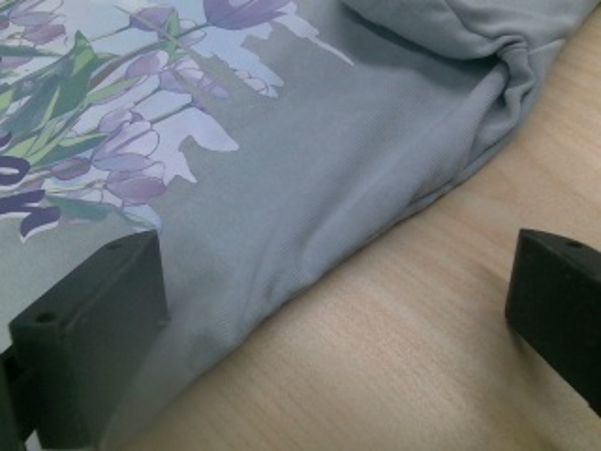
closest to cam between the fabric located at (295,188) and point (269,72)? The closer one is the fabric located at (295,188).
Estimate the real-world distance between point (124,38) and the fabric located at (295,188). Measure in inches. Straight line: 3.5in.
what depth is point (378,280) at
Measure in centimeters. 10.4cm, roughly.
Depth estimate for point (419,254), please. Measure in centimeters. I'd say 10.8cm.
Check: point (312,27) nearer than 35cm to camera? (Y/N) Y
